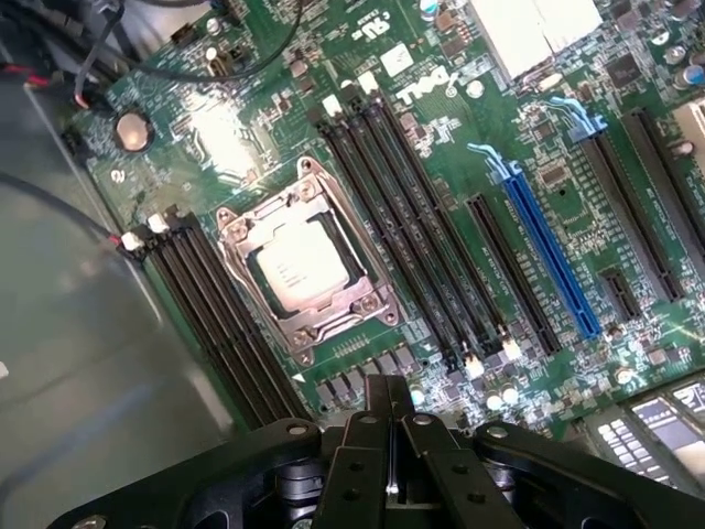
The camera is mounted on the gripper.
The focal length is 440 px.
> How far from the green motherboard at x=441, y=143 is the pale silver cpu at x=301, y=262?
Roughly 9.6 cm in a straight line.
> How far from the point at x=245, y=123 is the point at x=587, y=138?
Roughly 17.2 cm in a straight line.
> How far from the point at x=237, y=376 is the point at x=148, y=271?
Roughly 8.3 cm in a straight line.
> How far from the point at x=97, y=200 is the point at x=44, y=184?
Roughly 3.1 cm in a straight line.
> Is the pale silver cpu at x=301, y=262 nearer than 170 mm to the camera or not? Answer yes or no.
No.
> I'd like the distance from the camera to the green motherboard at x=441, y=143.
21.9 cm or so.
